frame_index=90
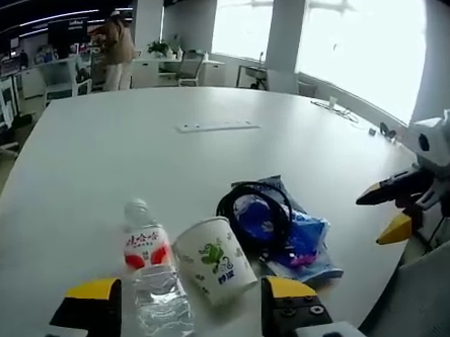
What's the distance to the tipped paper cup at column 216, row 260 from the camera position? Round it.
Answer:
Around 19 centimeters.
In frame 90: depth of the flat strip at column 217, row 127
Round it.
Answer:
Around 63 centimeters.
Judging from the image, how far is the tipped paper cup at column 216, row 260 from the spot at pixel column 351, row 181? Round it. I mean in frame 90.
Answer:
My estimate is 49 centimeters.
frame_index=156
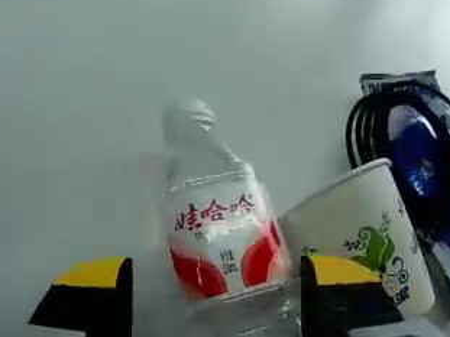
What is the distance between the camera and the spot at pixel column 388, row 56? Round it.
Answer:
Roughly 31 centimeters.
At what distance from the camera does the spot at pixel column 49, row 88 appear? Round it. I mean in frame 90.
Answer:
That's 179 centimeters.
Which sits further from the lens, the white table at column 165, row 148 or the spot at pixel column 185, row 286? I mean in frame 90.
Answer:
Probably the white table at column 165, row 148.
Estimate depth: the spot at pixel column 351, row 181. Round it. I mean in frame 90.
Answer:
Estimated at 52 centimeters.
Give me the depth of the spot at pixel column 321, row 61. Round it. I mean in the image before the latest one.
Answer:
Depth: 248 centimeters.
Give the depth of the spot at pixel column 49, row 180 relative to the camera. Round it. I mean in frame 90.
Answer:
Depth: 30 centimeters.
